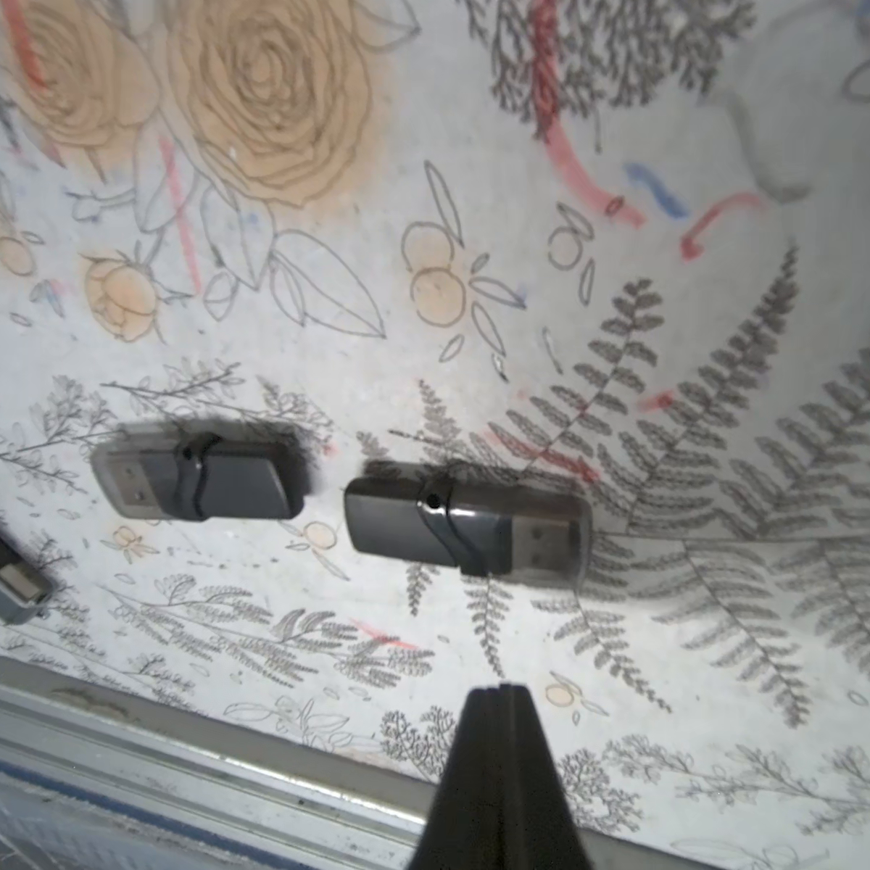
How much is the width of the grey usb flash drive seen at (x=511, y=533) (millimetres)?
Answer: Approximately 18 millimetres
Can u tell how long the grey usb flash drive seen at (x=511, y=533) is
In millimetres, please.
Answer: Approximately 54 millimetres
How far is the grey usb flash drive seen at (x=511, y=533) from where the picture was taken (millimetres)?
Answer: Approximately 102 millimetres
